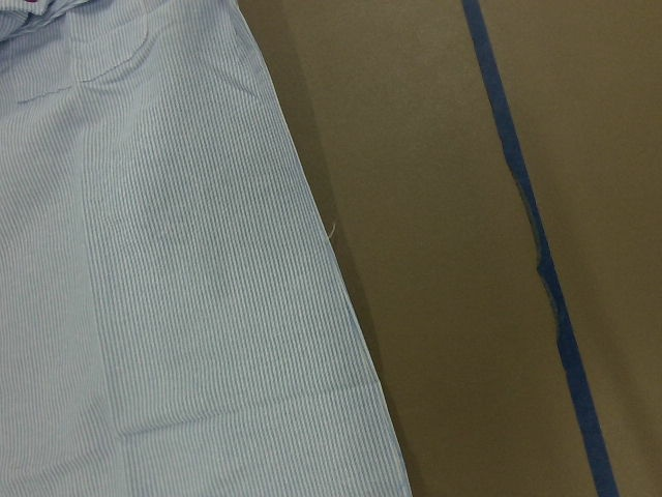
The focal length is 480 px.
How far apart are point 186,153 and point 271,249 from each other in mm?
88

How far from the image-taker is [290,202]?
29.9 cm

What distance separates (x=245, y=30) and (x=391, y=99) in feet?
0.364

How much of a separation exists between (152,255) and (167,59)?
0.136 metres

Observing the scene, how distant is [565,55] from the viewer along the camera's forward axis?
0.932 ft

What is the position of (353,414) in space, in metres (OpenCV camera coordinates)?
(0.012, 0.095, 0.272)

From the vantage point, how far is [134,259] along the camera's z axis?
0.311 metres

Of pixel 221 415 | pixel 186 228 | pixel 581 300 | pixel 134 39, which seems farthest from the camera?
pixel 134 39

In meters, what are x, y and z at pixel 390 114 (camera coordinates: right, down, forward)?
(0.036, -0.083, 0.299)

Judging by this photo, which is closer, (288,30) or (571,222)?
(571,222)

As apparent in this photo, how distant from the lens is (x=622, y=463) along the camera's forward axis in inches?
9.63

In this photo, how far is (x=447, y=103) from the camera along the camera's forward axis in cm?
29.3

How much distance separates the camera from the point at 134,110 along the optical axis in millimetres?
329

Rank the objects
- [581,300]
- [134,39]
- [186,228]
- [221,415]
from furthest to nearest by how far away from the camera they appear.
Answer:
[134,39], [186,228], [221,415], [581,300]

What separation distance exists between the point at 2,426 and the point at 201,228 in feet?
0.609

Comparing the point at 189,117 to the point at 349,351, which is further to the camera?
the point at 189,117

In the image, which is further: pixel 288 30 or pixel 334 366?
pixel 288 30

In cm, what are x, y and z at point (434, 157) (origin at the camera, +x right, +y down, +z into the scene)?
(6.2, -5.4, 28.9)

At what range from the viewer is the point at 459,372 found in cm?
26.6

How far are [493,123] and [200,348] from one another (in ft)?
0.736

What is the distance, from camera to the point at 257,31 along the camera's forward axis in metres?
0.326

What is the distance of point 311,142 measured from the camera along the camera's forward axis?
1.002 feet
